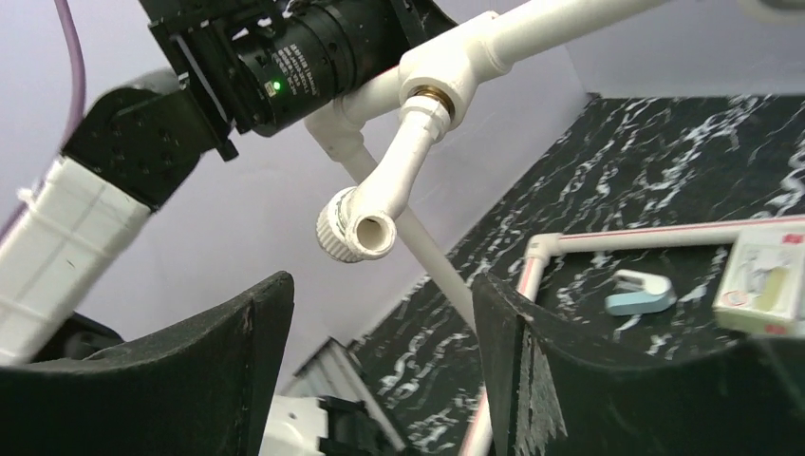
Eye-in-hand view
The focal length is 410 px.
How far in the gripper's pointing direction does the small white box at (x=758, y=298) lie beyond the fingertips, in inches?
4.1 inches
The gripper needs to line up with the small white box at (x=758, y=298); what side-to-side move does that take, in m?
Right by 0.334 meters
